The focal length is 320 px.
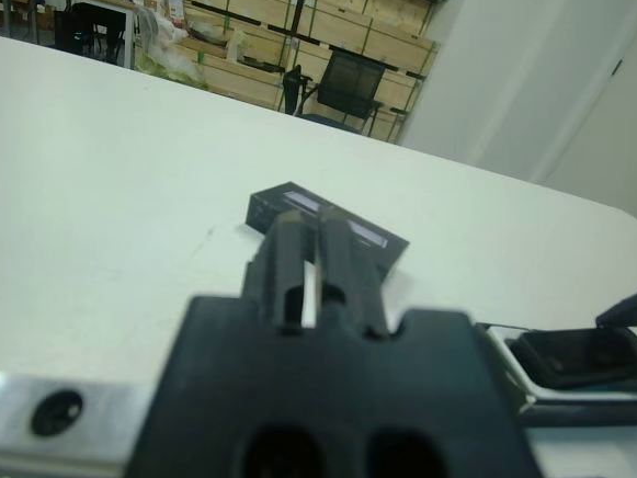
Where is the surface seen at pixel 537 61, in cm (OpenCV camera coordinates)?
(148.9, -120.4, 223.5)

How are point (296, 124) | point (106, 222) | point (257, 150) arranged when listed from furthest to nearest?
point (296, 124) > point (257, 150) > point (106, 222)

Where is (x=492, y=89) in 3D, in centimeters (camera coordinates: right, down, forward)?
(122.5, -105.4, 232.1)

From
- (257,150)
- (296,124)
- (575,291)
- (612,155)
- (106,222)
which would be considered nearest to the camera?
(106,222)

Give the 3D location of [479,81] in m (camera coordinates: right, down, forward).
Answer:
(1.123, -1.098, 2.300)

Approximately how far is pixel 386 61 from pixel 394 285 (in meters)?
2.643

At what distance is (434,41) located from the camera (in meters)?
2.358

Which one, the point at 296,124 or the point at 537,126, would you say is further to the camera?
the point at 537,126

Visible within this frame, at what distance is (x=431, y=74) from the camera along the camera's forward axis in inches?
91.61

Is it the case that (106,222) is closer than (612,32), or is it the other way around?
(106,222)

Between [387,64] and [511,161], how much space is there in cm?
121.2

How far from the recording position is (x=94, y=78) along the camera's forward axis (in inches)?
18.12

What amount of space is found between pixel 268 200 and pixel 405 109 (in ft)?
8.731

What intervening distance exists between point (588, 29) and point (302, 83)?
1.929 metres

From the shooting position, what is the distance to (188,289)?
0.169m

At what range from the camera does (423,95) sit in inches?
93.65

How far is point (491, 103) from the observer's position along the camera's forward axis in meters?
2.363

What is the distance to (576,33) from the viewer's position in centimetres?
215.2

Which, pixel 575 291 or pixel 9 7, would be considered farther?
pixel 9 7

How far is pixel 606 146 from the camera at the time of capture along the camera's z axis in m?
2.179

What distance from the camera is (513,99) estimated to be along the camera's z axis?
2346 mm

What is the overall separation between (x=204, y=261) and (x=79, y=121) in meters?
0.245

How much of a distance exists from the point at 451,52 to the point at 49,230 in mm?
2624
